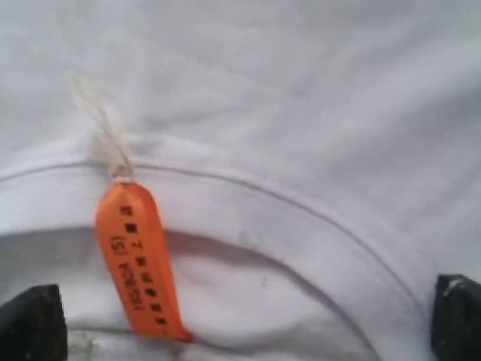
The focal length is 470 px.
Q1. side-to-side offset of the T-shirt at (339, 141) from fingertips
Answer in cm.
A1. right: 2.6 cm

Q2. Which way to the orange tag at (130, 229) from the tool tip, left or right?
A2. left

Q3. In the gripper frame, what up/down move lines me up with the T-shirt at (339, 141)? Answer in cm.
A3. up: 3.8 cm

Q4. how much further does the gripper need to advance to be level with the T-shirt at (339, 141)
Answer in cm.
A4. 2.7 cm

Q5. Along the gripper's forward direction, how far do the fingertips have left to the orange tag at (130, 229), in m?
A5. 0.010 m

